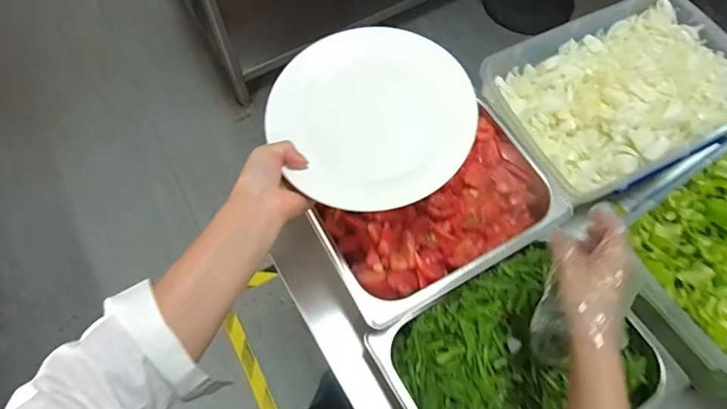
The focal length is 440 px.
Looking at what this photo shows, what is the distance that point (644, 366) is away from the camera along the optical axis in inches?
22.74

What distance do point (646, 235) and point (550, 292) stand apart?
268mm

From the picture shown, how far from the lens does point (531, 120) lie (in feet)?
2.380

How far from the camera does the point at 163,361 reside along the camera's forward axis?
344mm

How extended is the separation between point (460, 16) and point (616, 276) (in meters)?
1.891

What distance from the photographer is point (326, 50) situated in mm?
503

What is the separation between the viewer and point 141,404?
1.122ft

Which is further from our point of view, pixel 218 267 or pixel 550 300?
pixel 550 300

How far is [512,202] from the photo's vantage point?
62.7 cm

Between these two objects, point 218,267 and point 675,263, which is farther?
point 675,263

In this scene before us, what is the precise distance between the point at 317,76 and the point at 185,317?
0.288 meters

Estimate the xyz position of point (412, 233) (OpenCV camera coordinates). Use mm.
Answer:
(64, 38, 583)

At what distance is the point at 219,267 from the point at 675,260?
574mm

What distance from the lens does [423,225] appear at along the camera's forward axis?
59.1cm

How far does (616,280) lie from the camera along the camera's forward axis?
1.346 ft

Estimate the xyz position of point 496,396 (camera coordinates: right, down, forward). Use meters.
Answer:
(0.160, 0.230, 0.532)

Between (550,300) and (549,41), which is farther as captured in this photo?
(549,41)

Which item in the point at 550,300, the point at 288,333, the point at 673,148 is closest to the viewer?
the point at 550,300

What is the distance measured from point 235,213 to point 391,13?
180.2 cm

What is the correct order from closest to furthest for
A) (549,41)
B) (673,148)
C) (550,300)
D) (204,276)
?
(204,276), (550,300), (673,148), (549,41)

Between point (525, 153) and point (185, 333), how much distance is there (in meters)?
0.497

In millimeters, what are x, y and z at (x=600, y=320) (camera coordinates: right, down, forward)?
(214, 104, 400)

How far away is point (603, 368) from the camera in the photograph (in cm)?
38.7
